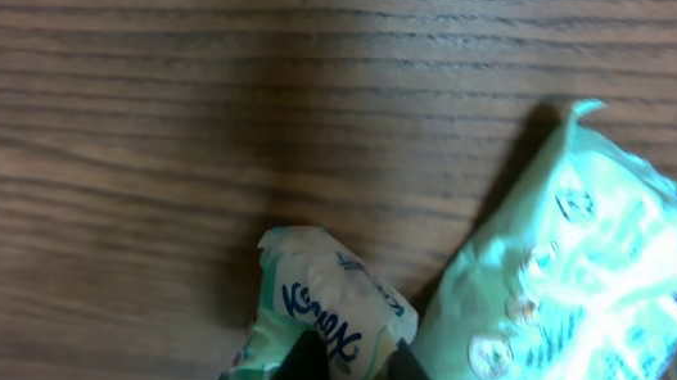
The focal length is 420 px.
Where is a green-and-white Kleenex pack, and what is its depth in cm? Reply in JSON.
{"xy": [592, 272], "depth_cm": 11.7}
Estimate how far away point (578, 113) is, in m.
0.123
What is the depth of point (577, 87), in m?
0.123
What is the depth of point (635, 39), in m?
0.120
